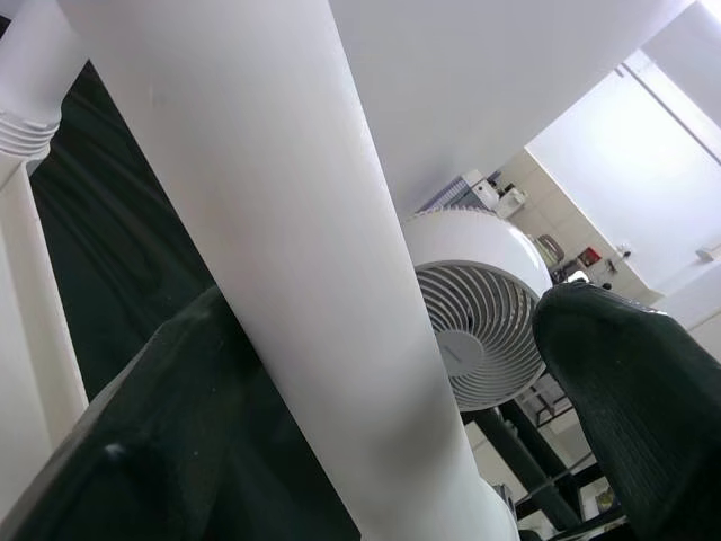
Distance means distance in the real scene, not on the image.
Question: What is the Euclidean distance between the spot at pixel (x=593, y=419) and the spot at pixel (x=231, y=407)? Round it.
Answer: Somewhere around 6 cm.

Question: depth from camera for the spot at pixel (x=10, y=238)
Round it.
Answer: 25 cm.

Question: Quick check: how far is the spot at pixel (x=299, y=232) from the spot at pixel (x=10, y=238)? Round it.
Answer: Best guess: 26 cm.

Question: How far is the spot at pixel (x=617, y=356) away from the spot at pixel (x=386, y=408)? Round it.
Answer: Somewhere around 4 cm.

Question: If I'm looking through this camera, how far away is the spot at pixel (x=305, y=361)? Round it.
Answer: About 8 cm from the camera.

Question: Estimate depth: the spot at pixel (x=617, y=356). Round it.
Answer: Roughly 7 cm.

